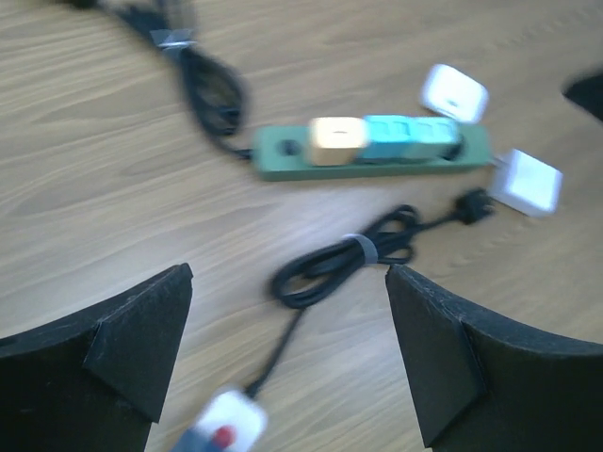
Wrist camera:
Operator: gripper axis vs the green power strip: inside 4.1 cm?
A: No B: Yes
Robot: A
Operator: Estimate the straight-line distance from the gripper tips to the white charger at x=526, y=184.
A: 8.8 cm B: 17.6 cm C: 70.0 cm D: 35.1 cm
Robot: D
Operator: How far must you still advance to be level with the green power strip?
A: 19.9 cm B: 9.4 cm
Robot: A
